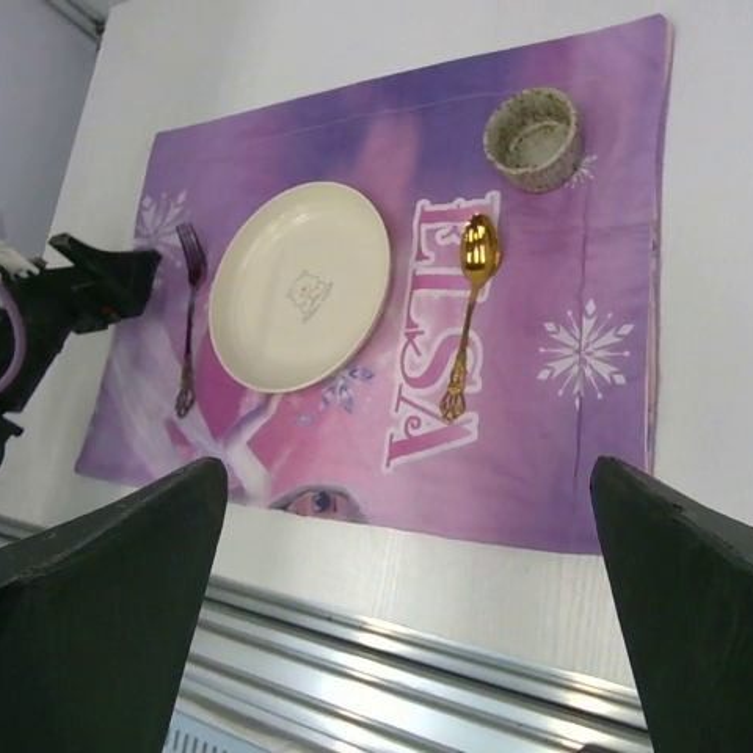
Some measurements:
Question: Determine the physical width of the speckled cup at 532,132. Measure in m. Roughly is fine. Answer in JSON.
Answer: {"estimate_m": 0.07}

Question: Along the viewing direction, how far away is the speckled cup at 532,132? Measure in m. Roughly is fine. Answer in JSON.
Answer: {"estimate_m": 0.50}

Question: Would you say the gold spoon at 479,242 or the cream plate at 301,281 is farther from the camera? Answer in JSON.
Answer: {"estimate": "cream plate"}

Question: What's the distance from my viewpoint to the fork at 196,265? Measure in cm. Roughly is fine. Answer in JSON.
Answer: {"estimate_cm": 65}

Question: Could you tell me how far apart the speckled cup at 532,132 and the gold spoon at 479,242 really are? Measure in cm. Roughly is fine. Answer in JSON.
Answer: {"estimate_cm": 10}

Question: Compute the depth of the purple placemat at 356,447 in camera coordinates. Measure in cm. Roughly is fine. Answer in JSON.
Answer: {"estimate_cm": 51}

